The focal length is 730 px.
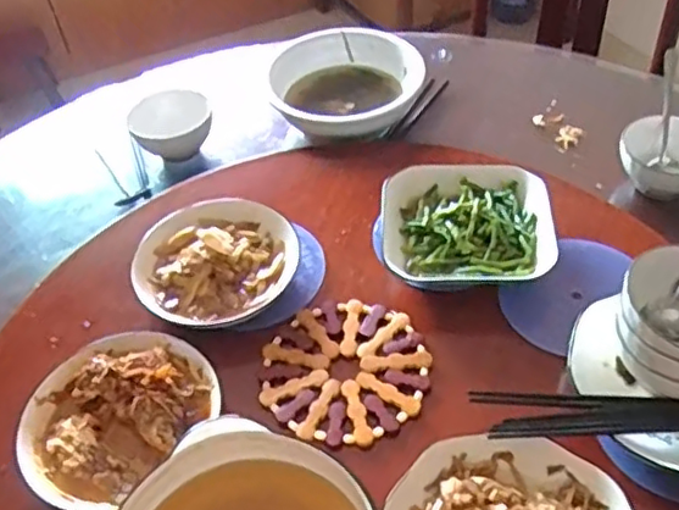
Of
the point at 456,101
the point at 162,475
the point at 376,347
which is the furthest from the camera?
the point at 456,101

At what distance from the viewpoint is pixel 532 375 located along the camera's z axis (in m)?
0.691

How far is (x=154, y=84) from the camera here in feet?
3.670

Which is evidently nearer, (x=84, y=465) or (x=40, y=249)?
(x=84, y=465)

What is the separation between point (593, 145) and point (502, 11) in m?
1.742

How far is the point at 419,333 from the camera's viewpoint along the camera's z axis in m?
0.728

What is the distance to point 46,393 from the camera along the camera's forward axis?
67.3 cm

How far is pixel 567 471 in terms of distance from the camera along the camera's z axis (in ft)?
1.926

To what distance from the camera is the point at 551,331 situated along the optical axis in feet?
2.359

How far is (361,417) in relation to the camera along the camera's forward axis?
0.661m

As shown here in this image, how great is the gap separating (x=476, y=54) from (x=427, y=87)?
0.142 m

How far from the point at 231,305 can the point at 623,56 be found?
3.580 ft

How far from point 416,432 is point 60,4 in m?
2.296

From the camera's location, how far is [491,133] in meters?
1.012

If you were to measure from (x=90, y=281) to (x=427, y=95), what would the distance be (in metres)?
0.544

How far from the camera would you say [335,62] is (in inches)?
42.13

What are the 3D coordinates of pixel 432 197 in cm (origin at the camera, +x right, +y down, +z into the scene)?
(10.4, -6.5, 82.3)

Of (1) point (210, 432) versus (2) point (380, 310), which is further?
(2) point (380, 310)

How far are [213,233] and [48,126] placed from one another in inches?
17.08

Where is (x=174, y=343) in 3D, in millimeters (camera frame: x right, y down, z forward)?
(-157, 84, 702)

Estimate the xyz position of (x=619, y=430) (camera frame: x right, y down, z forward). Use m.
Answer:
(0.233, 0.145, 0.606)

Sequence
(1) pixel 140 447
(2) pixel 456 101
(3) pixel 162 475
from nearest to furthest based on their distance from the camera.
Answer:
(3) pixel 162 475
(1) pixel 140 447
(2) pixel 456 101

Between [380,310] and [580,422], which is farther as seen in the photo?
[380,310]
